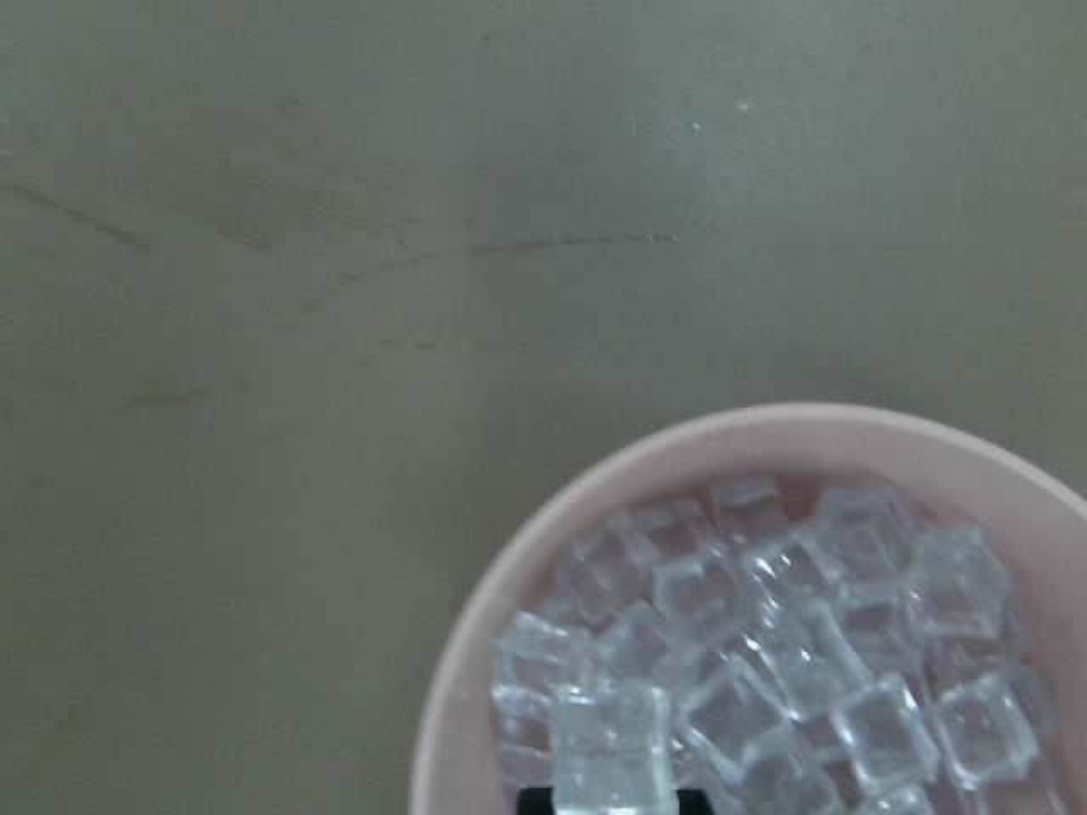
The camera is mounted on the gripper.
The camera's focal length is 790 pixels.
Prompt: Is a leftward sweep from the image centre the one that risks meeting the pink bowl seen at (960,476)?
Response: no

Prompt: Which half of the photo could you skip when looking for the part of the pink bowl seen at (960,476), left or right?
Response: left

